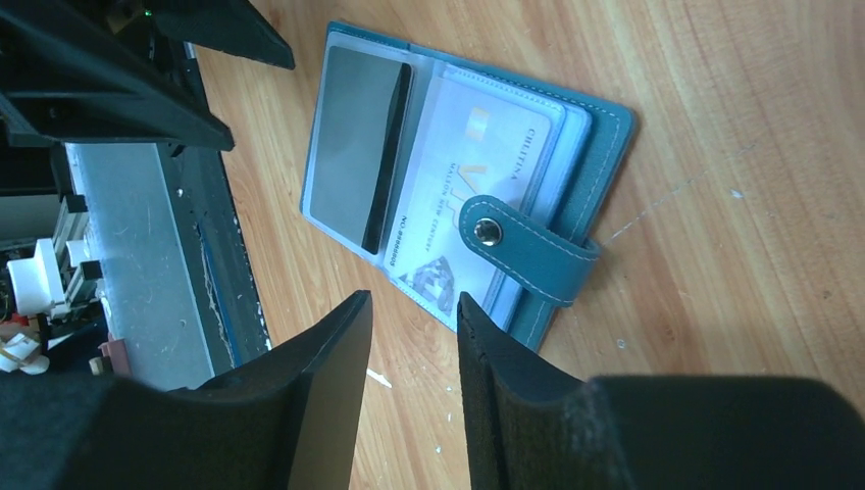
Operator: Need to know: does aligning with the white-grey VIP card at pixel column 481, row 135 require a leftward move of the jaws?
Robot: no
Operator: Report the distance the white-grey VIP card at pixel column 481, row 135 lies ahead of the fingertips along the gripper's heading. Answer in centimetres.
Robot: approximately 4.8 cm
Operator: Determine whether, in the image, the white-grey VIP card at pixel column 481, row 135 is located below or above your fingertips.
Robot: above
